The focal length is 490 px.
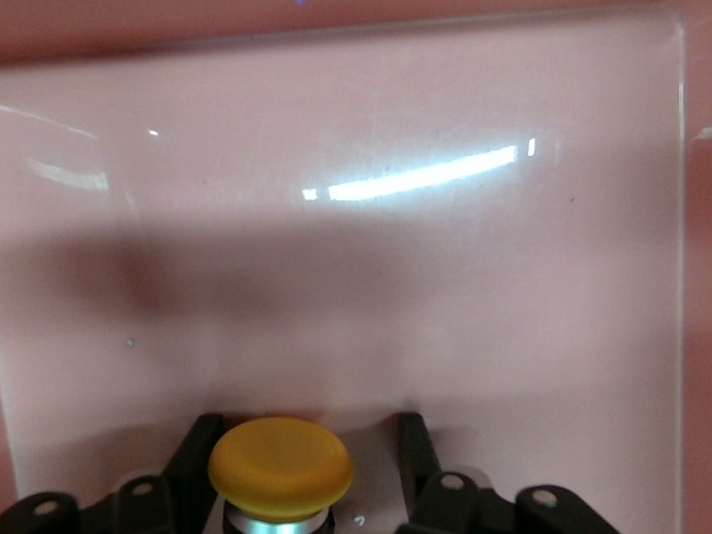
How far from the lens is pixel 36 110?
138 mm

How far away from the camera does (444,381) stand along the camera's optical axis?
15.5cm

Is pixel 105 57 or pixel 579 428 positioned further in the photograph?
pixel 579 428

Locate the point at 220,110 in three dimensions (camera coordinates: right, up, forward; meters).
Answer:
(-0.039, 0.045, 0.139)

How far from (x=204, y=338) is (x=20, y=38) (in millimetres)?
95

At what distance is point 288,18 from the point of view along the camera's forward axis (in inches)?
5.01

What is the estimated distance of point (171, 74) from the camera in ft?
0.451

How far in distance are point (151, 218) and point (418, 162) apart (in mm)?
81

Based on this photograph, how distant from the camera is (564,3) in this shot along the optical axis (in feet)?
0.430

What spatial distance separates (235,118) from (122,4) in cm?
4.0

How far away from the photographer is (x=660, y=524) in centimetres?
16.5

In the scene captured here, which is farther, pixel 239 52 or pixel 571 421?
pixel 571 421

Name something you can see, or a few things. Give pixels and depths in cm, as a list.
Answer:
- button [281, 472]: 12.9 cm

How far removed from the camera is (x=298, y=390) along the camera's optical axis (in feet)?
0.502

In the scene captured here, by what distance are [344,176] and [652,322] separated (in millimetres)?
106

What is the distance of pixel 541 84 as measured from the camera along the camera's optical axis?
5.60 inches

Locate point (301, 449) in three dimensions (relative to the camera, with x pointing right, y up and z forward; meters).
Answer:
(-0.016, -0.052, 0.139)
